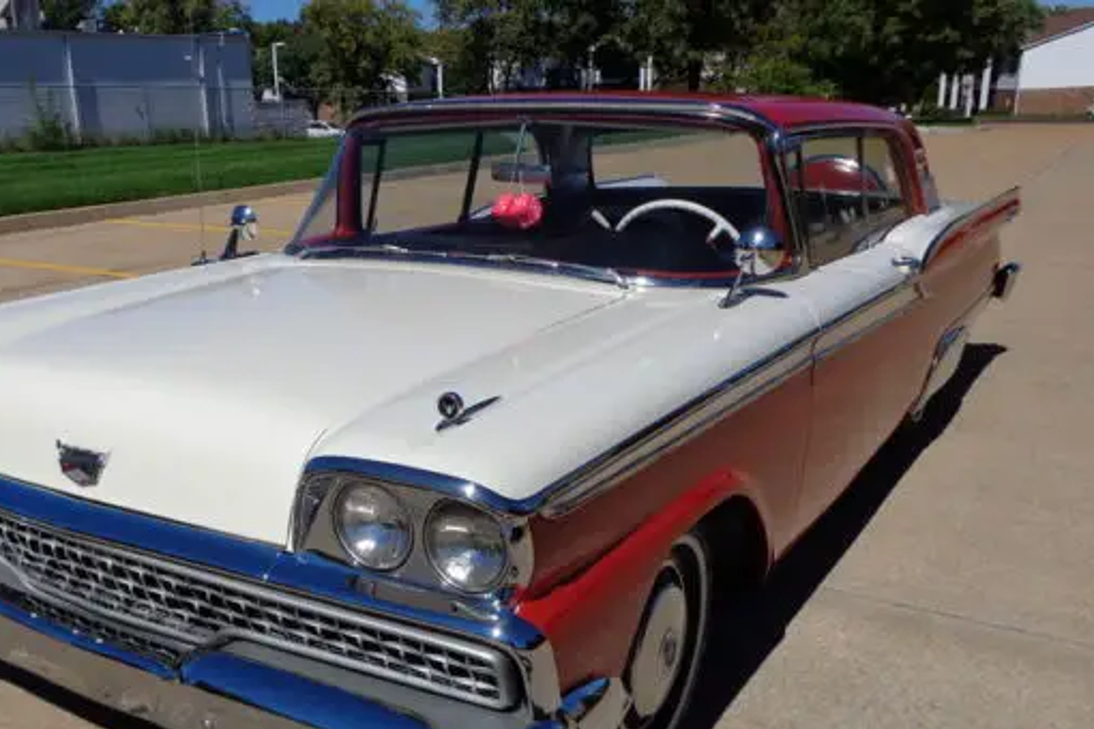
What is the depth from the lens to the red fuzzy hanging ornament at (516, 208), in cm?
360.9
